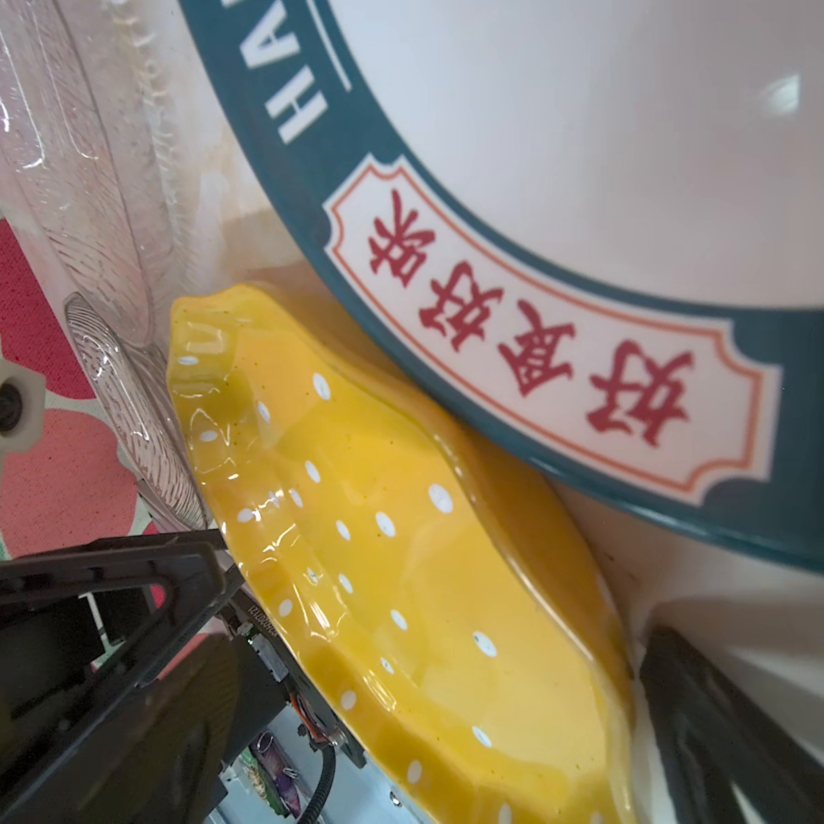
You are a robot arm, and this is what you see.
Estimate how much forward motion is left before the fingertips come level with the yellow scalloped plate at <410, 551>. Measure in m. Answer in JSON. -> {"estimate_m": 0.036}
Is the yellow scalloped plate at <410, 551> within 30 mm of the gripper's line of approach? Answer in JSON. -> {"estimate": true}
